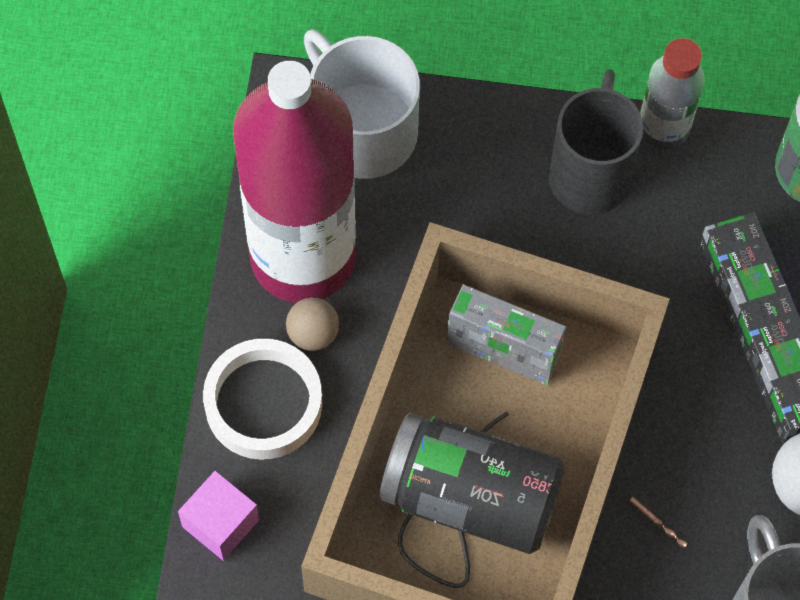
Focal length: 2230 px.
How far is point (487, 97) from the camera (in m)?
1.91
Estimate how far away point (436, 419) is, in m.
1.73
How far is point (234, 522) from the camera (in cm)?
171.9
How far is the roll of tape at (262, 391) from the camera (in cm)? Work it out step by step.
True span: about 9.7 cm
Opposite edges: (262, 339), (262, 458)
Span in pixels = 458 - 339 = 119 px
Distance = focal length * true span / span in pixels = 2230 * 9.7 / 119 = 181.8 cm
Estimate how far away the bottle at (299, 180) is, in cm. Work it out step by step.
True span: about 8.6 cm
Opposite edges: (240, 188), (353, 173)
Span in pixels = sqrt((353 - 240)^2 + (188 - 173)^2) = 114 px
Distance = focal length * true span / span in pixels = 2230 * 8.6 / 114 = 168.2 cm
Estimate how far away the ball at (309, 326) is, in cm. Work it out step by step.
True span: about 4.1 cm
Opposite edges: (294, 342), (330, 306)
Span in pixels = sqrt((330 - 294)^2 + (342 - 306)^2) = 51 px
Distance = focal length * true span / span in pixels = 2230 * 4.1 / 51 = 179.3 cm
